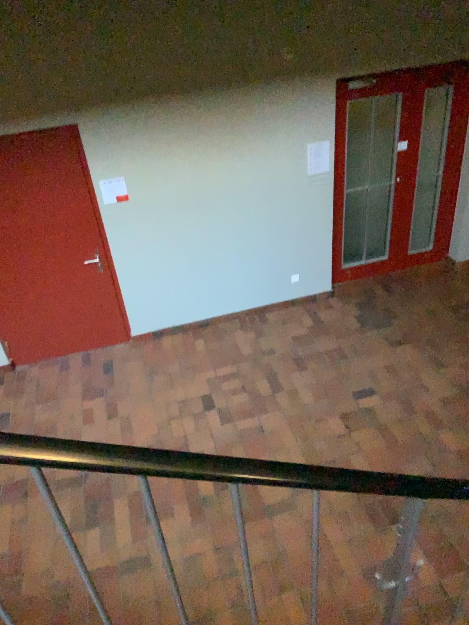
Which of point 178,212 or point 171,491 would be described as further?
point 178,212

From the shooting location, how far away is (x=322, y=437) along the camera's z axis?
3998mm

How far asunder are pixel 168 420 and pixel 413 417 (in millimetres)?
1964

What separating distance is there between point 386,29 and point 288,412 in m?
3.18

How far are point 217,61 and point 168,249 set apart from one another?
1673 millimetres

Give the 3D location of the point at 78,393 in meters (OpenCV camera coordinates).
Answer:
(-1.41, 0.79, 4.73)

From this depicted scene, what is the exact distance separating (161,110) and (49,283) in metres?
1.87

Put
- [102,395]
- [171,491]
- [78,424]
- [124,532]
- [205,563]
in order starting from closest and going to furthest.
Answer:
[205,563], [124,532], [171,491], [78,424], [102,395]

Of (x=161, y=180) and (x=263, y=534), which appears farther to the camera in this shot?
(x=161, y=180)

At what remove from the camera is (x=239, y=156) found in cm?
459

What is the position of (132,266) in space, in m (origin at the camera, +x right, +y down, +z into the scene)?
(-0.95, -0.37, 4.89)

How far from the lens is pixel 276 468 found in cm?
89

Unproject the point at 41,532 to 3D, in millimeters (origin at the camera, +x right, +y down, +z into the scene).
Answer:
(-1312, 1549, 3557)

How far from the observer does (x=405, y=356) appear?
4.73m

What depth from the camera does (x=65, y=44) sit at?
379cm

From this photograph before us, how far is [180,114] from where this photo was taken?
427 centimetres

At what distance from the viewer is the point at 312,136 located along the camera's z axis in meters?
4.66

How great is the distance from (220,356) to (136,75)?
254 cm

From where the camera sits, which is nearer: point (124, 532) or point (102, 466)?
point (102, 466)

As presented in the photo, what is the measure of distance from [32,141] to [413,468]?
3793 millimetres

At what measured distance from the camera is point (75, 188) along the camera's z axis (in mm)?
4379

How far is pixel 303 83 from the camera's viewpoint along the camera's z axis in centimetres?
443

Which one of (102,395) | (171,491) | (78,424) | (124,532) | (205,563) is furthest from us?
(102,395)
